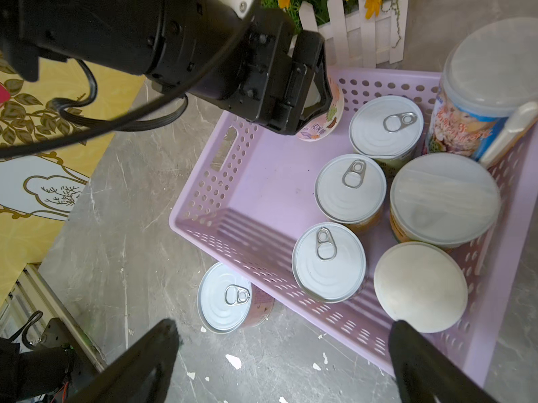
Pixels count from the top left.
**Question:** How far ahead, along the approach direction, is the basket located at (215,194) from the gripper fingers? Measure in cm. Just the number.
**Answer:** 25.6

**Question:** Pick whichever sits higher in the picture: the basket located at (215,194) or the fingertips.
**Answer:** the basket located at (215,194)

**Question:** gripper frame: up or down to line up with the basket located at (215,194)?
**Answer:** down

